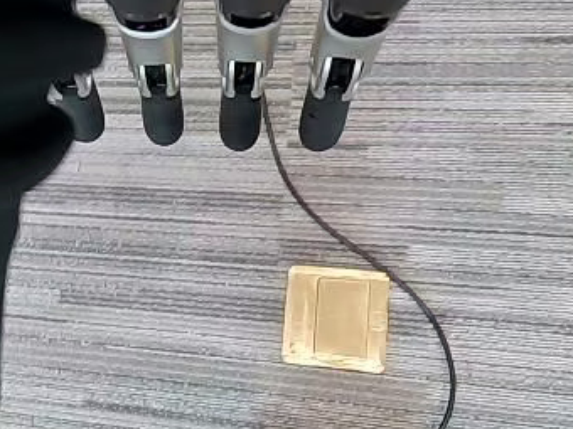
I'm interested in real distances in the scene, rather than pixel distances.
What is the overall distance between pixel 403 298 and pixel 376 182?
13.2 centimetres

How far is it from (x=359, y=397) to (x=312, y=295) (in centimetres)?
11.9

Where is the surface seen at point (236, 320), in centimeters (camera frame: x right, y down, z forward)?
(-5.4, 11.7, 57.7)

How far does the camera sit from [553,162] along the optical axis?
0.634m

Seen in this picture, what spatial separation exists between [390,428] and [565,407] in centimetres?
17.4

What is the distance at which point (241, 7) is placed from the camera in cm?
13.3

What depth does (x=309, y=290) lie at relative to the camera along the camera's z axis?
1.902ft

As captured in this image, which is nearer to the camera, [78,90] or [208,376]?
[78,90]

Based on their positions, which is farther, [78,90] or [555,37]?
[555,37]

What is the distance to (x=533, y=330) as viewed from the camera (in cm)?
59.6

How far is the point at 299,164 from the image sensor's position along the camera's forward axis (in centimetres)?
62.5

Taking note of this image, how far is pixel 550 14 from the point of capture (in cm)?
67.3

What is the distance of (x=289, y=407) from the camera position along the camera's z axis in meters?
0.563

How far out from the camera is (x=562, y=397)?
58.2 centimetres

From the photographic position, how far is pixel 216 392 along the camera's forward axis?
56.1 centimetres

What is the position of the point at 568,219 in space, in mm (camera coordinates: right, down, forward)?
(292, 8, 621)

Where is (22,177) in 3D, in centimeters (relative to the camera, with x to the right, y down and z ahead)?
(-3.0, -0.4, 5.7)

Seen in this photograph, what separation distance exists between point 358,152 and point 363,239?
0.100 metres

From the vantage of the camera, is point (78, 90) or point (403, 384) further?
point (403, 384)

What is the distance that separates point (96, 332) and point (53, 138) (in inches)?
22.09

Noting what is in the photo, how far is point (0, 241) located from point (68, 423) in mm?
578
